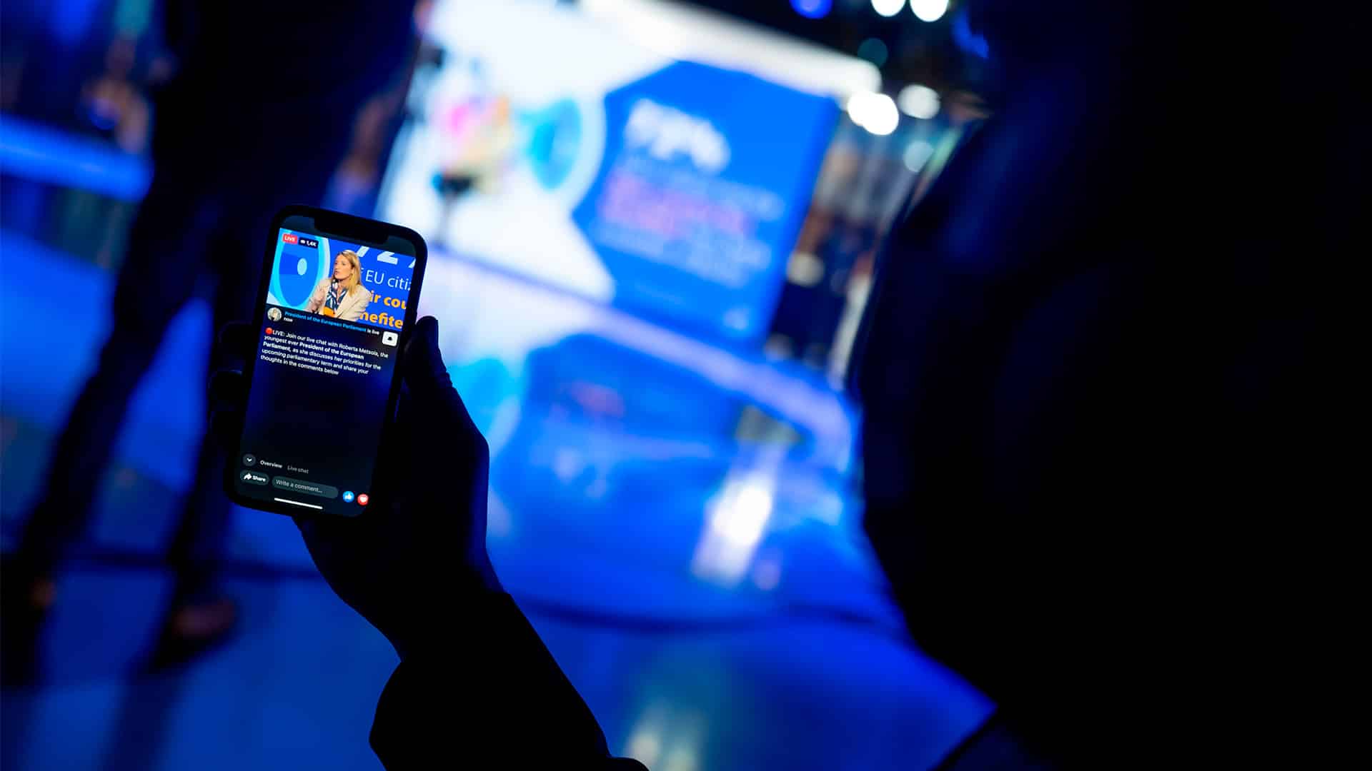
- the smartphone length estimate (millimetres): 142
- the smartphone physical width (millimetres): 68
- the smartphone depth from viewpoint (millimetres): 553
